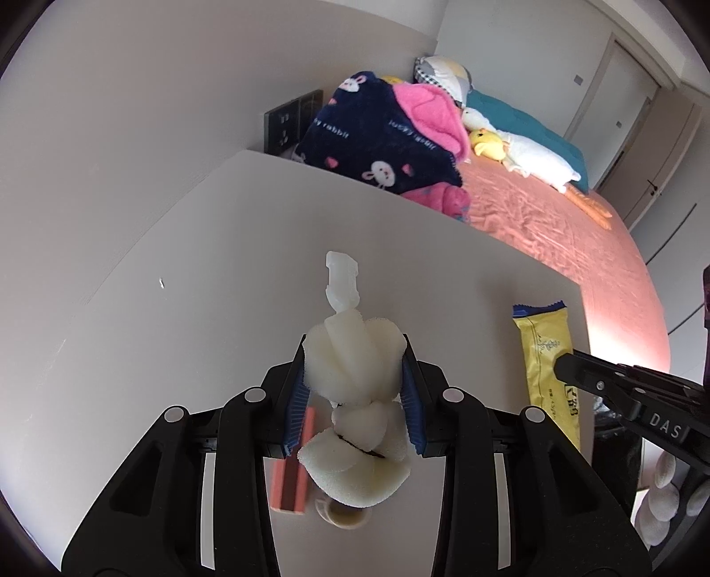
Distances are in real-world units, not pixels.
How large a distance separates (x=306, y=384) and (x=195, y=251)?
17.8 cm

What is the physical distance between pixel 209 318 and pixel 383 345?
0.460ft

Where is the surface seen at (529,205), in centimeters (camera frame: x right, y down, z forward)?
(73.1, -32.9, 96.2)

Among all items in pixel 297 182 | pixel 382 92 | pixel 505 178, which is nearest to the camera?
pixel 297 182

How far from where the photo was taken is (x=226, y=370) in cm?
16.1

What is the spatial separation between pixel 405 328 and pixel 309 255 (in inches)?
3.89

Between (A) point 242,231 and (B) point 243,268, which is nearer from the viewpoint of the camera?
(B) point 243,268

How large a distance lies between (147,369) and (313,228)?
0.614 ft

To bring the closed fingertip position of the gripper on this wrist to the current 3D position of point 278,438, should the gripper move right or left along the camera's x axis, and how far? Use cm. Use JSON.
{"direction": "left", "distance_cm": 2.1}

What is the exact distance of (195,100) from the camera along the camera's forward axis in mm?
188

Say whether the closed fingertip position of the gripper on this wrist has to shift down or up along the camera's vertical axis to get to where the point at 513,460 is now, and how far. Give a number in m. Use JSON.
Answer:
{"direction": "down", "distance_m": 0.017}

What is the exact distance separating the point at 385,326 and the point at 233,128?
0.304 metres

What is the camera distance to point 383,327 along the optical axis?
108 mm

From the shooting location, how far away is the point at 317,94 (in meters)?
0.398

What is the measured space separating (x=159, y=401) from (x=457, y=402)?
17.9cm

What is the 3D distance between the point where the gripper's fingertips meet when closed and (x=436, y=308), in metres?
0.114

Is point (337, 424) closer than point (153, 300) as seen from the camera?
Yes

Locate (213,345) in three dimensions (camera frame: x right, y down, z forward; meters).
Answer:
(-0.100, 0.043, 0.169)

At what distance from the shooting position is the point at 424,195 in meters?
0.375

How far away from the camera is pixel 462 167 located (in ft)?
3.226

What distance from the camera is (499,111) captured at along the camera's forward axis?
50.37 inches

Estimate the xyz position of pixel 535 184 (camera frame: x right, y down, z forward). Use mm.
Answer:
(921, -509, 1123)

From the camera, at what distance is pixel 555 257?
2.636 feet

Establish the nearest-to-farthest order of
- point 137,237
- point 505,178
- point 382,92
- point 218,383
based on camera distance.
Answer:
1. point 218,383
2. point 137,237
3. point 382,92
4. point 505,178

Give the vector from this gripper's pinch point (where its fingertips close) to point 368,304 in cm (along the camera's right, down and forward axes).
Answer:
(0.9, -1.9, 8.2)

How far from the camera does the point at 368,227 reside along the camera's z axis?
26.2cm

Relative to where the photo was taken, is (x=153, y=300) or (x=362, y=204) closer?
(x=153, y=300)
